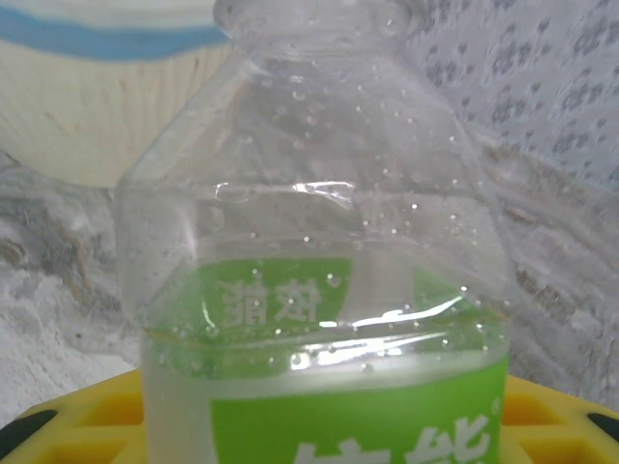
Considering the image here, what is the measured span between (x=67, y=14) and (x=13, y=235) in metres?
0.215

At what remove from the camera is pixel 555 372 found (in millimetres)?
431

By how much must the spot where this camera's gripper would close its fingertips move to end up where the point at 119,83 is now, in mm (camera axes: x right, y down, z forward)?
(-112, -120, 121)

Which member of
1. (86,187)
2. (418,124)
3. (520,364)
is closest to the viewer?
(86,187)

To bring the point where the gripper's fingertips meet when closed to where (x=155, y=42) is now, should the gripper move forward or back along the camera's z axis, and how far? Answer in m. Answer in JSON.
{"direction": "forward", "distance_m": 0.094}

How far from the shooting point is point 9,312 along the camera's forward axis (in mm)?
277

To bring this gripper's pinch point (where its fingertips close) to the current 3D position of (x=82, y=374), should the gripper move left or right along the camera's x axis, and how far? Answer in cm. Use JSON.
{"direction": "left", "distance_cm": 17.3}

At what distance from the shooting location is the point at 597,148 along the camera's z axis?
1.831 ft

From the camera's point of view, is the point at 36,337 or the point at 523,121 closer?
the point at 36,337

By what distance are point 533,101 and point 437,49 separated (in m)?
0.157

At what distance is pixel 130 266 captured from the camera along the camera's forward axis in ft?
1.039

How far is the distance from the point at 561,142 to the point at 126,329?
0.620 metres

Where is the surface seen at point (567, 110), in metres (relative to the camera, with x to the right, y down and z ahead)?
(0.347, -0.167, 0.515)

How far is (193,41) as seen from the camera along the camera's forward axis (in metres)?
0.203

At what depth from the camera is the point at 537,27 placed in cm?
42.8

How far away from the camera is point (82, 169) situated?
0.982ft

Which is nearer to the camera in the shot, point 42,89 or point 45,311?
point 42,89

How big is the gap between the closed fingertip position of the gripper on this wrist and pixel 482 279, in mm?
400

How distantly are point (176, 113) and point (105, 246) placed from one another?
0.434 feet

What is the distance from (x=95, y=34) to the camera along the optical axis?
17.1 cm

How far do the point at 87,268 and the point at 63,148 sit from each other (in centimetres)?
9.7

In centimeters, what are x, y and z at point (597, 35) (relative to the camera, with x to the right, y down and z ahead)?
(31.9, -22.3, 42.4)

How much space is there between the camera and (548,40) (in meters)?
0.439

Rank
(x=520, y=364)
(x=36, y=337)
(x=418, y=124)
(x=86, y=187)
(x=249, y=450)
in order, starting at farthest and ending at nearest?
(x=418, y=124) > (x=520, y=364) > (x=86, y=187) > (x=36, y=337) > (x=249, y=450)

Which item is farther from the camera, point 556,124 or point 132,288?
point 556,124

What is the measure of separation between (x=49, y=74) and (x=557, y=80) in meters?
0.543

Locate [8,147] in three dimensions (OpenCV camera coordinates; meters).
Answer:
(-0.239, -0.067, 0.293)
